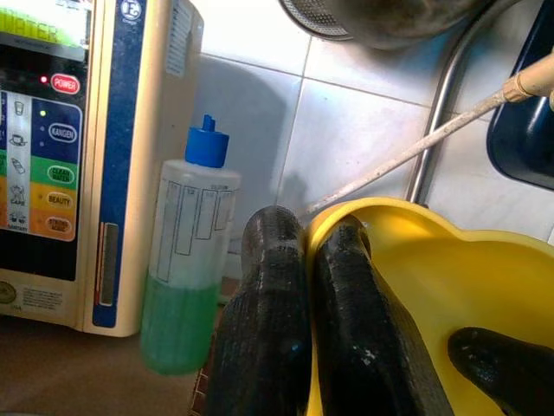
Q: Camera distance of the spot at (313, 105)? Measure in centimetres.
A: 43 centimetres.
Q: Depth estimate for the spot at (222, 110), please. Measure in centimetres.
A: 43 centimetres.
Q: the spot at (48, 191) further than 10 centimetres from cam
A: Yes.
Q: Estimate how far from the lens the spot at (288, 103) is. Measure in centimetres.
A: 43 centimetres.
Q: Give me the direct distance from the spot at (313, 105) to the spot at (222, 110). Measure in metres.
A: 0.11 metres.
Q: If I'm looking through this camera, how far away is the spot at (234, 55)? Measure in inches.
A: 16 inches.
